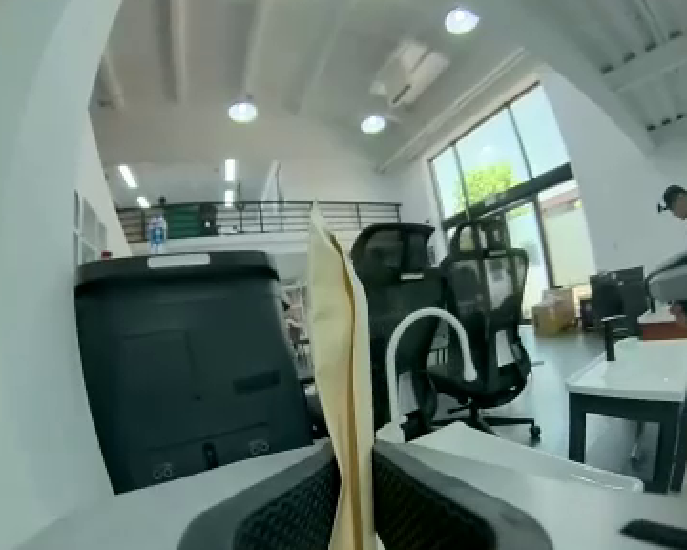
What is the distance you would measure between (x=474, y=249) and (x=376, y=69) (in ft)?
17.64

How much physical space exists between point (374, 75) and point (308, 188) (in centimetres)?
264.5

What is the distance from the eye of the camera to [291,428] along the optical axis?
0.67m

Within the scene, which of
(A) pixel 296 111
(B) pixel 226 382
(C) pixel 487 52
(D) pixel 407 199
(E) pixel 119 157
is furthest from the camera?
(D) pixel 407 199

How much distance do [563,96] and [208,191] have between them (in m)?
6.56

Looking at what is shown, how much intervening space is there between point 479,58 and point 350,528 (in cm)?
628.8

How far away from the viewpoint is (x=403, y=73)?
4567 mm

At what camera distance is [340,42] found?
4356mm

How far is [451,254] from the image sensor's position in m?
1.20

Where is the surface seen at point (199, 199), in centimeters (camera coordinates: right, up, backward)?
(-291.9, 157.4, -549.1)

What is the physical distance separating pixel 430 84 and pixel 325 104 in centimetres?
220.4

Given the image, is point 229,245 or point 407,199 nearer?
point 229,245

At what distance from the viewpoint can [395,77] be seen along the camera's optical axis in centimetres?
469.9

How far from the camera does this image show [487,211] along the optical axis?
213.34 inches

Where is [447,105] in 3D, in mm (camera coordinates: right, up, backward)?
(2003, 3324, -5096)

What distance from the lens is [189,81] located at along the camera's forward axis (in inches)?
189.75

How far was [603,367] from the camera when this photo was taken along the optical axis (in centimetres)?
87.7

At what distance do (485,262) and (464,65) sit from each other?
5.41m

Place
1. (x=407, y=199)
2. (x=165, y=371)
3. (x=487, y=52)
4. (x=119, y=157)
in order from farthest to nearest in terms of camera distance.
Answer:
(x=407, y=199) → (x=119, y=157) → (x=487, y=52) → (x=165, y=371)

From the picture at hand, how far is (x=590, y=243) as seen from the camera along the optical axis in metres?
3.56

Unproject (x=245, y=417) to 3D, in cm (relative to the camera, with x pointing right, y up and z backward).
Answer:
(-23.6, -33.6, -61.7)

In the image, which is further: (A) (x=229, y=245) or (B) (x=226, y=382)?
(A) (x=229, y=245)

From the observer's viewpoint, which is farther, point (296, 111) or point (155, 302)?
point (296, 111)
